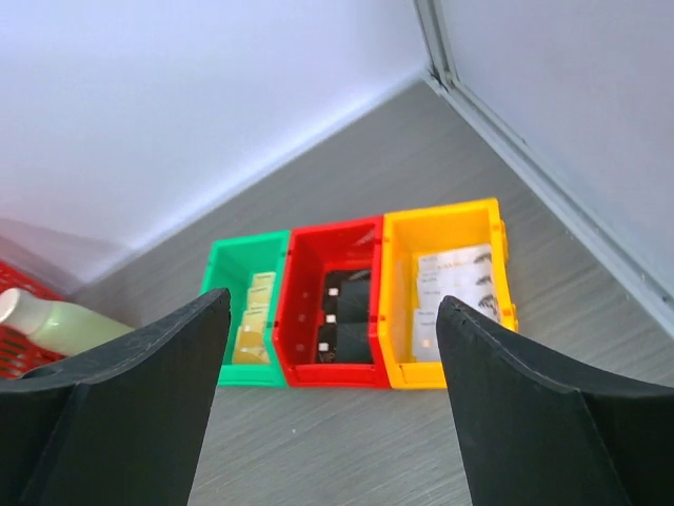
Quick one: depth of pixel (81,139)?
Around 60cm.

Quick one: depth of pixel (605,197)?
Around 42cm.

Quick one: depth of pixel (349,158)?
Around 64cm.

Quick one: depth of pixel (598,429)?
Around 6cm.

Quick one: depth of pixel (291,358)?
Around 45cm.

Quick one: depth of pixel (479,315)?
Around 12cm.

